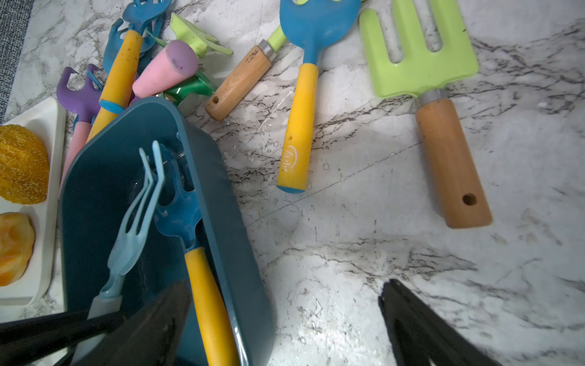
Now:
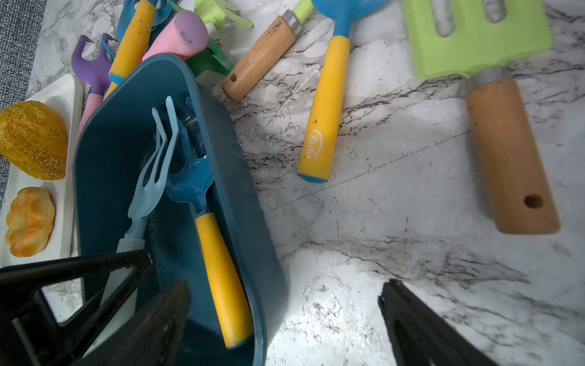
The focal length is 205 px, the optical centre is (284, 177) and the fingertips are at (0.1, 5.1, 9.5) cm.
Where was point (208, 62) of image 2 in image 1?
[194, 86]
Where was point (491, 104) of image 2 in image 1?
[433, 120]
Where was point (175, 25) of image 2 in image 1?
[167, 53]
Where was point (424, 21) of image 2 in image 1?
[379, 49]
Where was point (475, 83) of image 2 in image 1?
[421, 101]
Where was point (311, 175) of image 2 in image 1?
[289, 187]
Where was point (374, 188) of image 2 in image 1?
[346, 196]
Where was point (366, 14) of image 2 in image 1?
[331, 44]
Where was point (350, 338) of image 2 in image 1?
[331, 336]
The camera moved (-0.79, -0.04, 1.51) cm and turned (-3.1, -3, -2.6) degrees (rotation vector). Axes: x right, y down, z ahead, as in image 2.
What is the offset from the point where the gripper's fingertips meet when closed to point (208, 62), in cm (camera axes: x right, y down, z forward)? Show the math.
In image 1: (194, 86)
Lens distortion: small
Without the rotation = (194, 86) rotated by (3.1, 3, 2.6) degrees = (209, 71)
Parallax in y = 71 - 62 = 9 px, too small to triangulate
Estimated depth ≈ 20.4 cm
Right of the camera ≈ -7.6 cm
Down from the camera ≈ -10.6 cm
From the fingertips = (right, down, depth) - fingertips = (-7.6, -10.6, 20.4) - (0.1, 5.1, 9.5) = (-7.7, -15.7, 10.9) cm
Between the fingers? no
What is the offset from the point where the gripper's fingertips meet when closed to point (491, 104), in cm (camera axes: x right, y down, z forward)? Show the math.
In image 1: (433, 120)
Lens distortion: small
Without the rotation = (433, 120) rotated by (3.1, 3, 2.6) degrees = (456, 113)
Parallax in x = 456 - 491 = -35 px
Pixels from centre = 456 - 284 = 172 px
Depth = (focal length * move right - pixels from centre * move ahead) / parallax = (205 * (-0.79) - 172 * 1.51) / (-35) = (-161.95 - 259.72) / (-35) = -421.67 / (-35) = 12.0 cm
Right of the camera ≈ 12.1 cm
Down from the camera ≈ -4.0 cm
From the fingertips = (right, down, depth) - fingertips = (12.1, -4.0, 12.0) - (0.1, 5.1, 9.5) = (12.0, -9.1, 2.5) cm
Between the fingers? no
